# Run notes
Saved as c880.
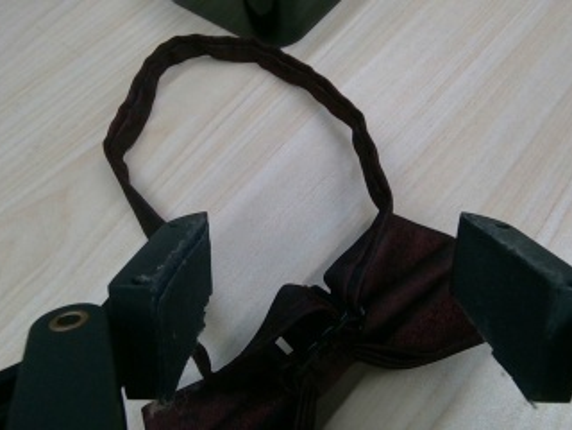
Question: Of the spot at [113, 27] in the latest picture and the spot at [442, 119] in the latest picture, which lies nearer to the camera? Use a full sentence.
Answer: For the spot at [113, 27] in the latest picture versus the spot at [442, 119] in the latest picture, closer to the camera is the spot at [442, 119] in the latest picture.

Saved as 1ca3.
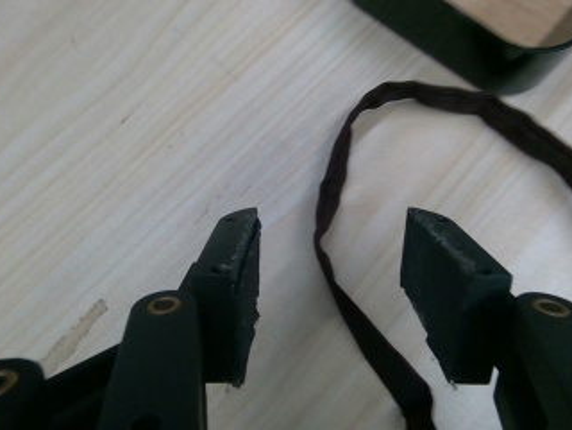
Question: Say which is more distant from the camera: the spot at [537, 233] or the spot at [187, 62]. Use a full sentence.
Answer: Of the spot at [537, 233] and the spot at [187, 62], the camera is farther from the spot at [187, 62].

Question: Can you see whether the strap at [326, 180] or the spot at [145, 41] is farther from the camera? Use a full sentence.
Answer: When the strap at [326, 180] and the spot at [145, 41] are compared by camera distance, the farther is the spot at [145, 41].

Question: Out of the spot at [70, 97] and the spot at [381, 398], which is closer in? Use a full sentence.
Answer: Comparing how far the spot at [70, 97] and the spot at [381, 398] are from the camera, the nearer is the spot at [381, 398].

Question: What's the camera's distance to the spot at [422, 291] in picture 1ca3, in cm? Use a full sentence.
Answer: The depth of the spot at [422, 291] in picture 1ca3 is 9.0 centimeters.

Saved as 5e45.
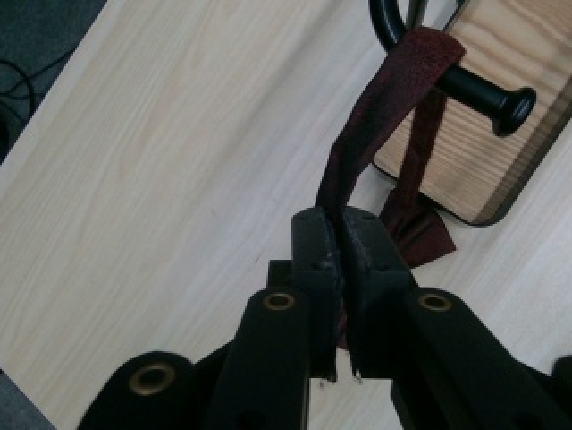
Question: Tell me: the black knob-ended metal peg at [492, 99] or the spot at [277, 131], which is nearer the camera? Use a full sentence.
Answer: Between the black knob-ended metal peg at [492, 99] and the spot at [277, 131], the lens is nearest to the black knob-ended metal peg at [492, 99].

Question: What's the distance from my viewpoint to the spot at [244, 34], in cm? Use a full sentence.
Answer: From the look of it, the spot at [244, 34] is 31.9 centimeters from the camera.

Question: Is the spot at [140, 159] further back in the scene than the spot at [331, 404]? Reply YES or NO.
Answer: YES

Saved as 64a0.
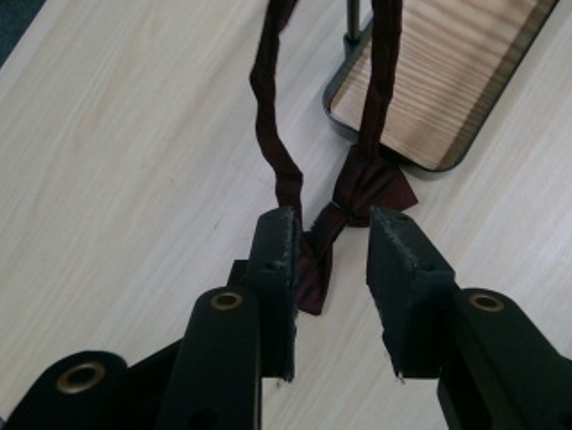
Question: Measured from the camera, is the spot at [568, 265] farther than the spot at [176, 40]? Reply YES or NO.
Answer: NO

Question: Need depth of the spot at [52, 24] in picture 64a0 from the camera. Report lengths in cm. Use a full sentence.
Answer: The spot at [52, 24] in picture 64a0 appears at a camera distance of 34.7 centimeters.

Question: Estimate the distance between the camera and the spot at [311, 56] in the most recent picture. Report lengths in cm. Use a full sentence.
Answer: From the lens, the spot at [311, 56] in the most recent picture is about 29.3 centimeters away.

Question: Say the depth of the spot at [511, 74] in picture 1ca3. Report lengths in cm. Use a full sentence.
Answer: Looking through the camera, the spot at [511, 74] in picture 1ca3 is about 13.9 centimeters away.

